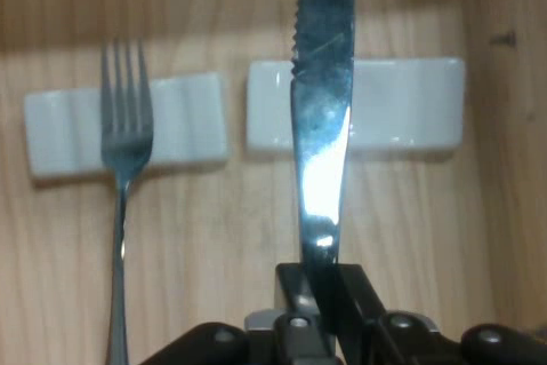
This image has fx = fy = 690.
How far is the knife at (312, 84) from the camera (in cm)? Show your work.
Actual size ≈ 1.5 cm
Opposite edges: (291, 83), (352, 86)
Apparent size = √((352 − 291)² + (86 − 83)²) = 61 px
Depth = focal length × actual size / apparent size = 690 × 1.5 / 61 = 17.0 cm
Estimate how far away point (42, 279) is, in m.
0.380
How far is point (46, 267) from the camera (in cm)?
38.1
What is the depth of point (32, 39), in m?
0.395
